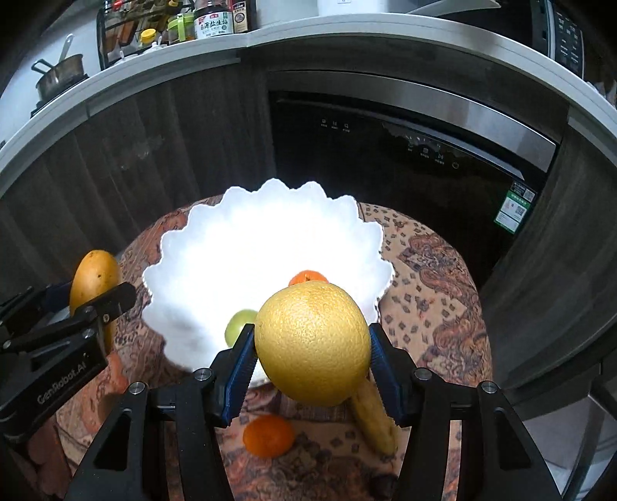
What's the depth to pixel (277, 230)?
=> 34.0 centimeters
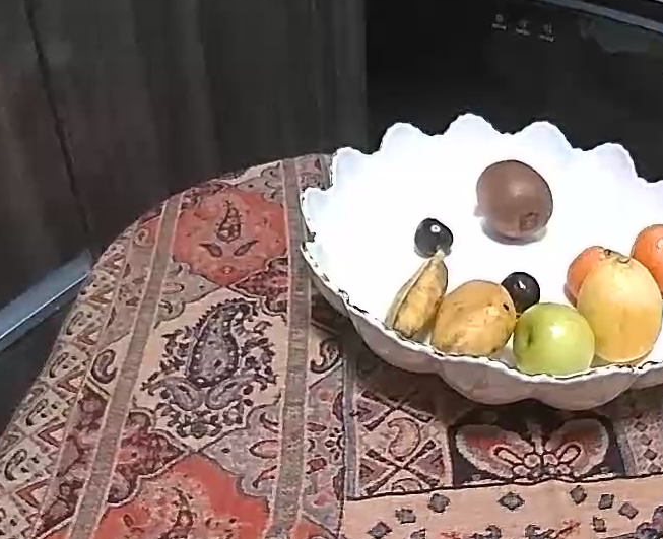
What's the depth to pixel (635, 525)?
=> 27.5 centimeters
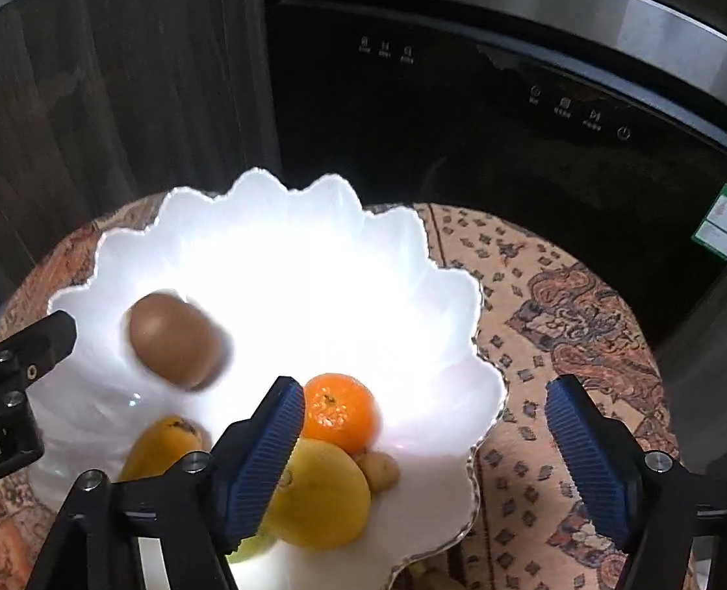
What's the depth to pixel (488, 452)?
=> 22.1 centimeters
